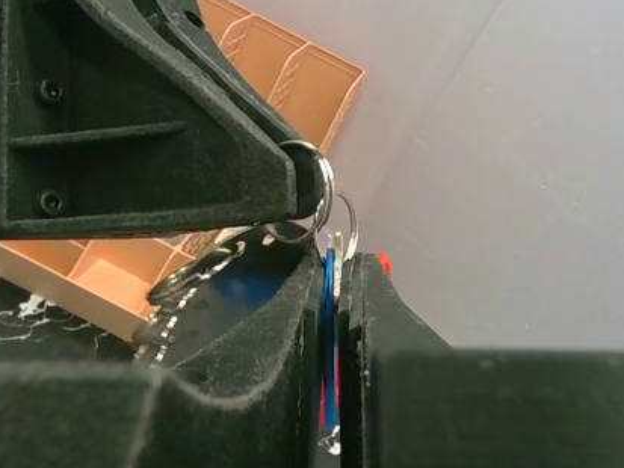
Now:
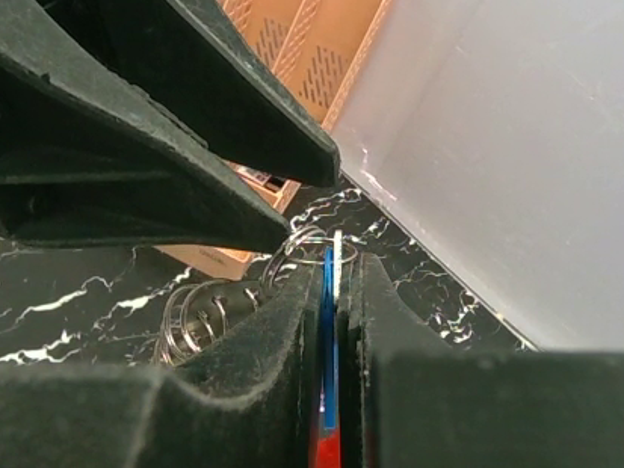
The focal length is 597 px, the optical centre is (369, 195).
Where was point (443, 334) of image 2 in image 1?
hidden
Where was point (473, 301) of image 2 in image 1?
hidden
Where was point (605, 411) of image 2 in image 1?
on the gripper
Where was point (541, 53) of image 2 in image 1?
[495, 145]
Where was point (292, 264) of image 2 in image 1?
hidden
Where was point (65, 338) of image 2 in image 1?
hidden
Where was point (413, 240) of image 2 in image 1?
hidden
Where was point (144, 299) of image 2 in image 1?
hidden
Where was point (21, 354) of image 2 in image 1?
out of view
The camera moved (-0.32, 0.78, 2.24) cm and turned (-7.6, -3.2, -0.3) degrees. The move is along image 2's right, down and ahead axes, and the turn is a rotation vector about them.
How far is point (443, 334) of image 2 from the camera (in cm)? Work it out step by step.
Match in image 1: hidden, so can't triangulate
Estimated depth ≈ 69.7 cm
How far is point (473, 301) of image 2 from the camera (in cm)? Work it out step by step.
Match in image 1: hidden, so can't triangulate
Estimated depth ≈ 75.7 cm
